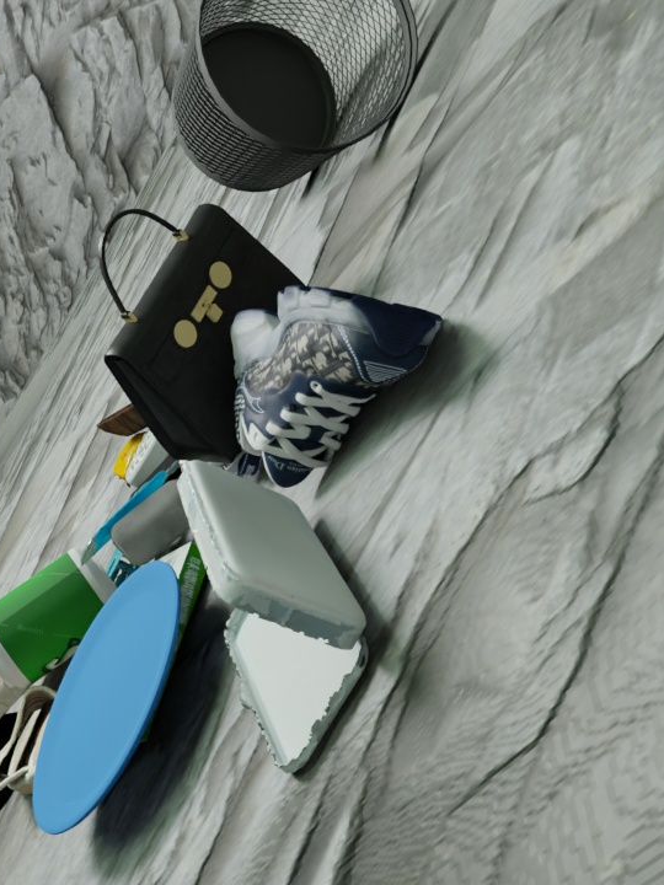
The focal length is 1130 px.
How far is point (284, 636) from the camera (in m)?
0.649
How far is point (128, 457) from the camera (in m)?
1.350
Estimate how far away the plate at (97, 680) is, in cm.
88.7
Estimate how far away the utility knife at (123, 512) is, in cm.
110.0
